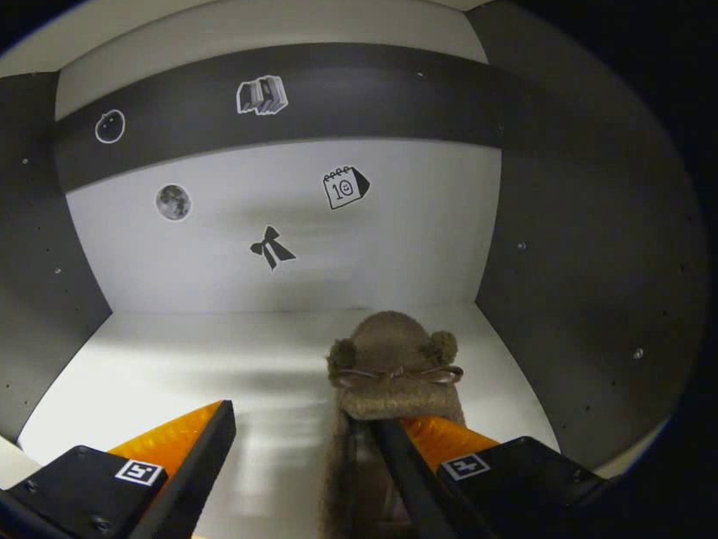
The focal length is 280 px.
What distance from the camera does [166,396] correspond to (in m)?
0.177

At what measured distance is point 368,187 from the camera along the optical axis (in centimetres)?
25.5

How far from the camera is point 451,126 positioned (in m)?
0.233

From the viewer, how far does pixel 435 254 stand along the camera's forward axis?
11.85 inches

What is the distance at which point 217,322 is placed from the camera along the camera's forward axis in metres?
0.285

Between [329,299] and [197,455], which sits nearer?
[197,455]

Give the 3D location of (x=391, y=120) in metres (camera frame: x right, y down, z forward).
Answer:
(0.039, -0.156, 0.226)

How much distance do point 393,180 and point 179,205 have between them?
0.215 m

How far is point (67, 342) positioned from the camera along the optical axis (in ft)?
0.578

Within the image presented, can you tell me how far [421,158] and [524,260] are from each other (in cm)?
14.7

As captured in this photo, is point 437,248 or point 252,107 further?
point 437,248

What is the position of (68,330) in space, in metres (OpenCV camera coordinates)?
(-0.334, 0.080, 0.182)

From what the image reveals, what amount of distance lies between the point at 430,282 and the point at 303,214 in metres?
0.168

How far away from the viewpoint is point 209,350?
243 millimetres

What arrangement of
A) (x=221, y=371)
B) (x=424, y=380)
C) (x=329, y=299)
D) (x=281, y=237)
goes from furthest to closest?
(x=329, y=299) → (x=281, y=237) → (x=221, y=371) → (x=424, y=380)

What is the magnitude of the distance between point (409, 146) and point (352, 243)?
125 mm

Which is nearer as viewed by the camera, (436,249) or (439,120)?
(439,120)

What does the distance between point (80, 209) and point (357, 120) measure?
0.337 metres

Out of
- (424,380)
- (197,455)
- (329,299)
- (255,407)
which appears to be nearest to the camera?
(197,455)

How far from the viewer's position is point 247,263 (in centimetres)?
27.5

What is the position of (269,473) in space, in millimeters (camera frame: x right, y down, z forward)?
(-50, 155, 131)

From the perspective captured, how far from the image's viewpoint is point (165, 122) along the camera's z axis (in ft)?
0.608

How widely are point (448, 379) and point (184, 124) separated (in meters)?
0.312
